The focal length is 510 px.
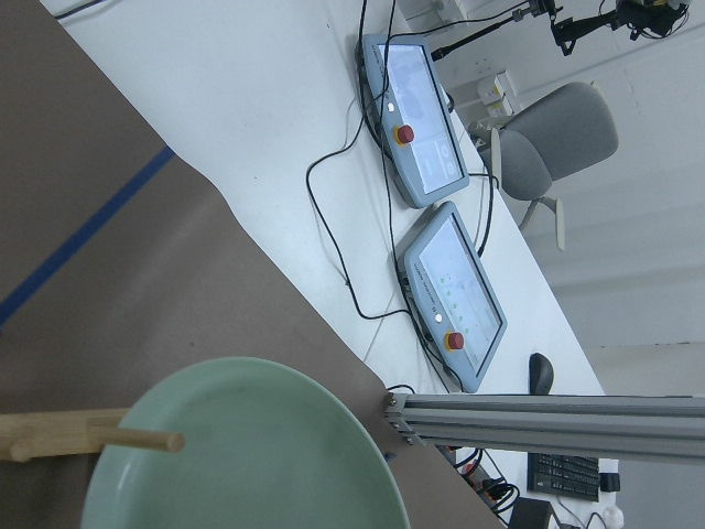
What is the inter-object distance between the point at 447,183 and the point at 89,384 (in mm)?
700

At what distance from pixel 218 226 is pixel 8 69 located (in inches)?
7.39

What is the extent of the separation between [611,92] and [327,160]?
169.7cm

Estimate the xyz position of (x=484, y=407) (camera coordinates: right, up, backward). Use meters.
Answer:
(0.135, -0.144, -0.524)

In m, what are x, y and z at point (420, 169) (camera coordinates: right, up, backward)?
(0.113, 0.163, -0.854)

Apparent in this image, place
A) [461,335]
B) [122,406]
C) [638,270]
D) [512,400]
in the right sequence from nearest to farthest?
[122,406] < [512,400] < [461,335] < [638,270]

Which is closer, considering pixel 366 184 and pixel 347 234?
pixel 347 234

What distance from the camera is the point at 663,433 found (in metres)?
0.400

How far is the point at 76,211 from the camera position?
370mm

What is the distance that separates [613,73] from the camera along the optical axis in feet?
6.334

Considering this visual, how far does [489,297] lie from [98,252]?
74.2 centimetres

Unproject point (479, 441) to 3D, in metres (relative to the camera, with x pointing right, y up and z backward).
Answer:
(0.132, -0.181, -0.529)

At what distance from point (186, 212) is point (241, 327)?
0.369ft

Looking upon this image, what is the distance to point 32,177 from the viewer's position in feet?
1.152

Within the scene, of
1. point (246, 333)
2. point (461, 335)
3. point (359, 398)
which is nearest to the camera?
point (246, 333)

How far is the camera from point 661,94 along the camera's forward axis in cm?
188.6

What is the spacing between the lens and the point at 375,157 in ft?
2.668

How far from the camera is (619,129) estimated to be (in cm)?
202.2

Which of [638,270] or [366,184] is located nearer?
[366,184]

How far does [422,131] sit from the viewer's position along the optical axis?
88.1 cm

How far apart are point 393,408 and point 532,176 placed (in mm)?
1309

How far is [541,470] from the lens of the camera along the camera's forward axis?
1.057 metres

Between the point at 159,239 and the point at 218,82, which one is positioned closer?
the point at 159,239
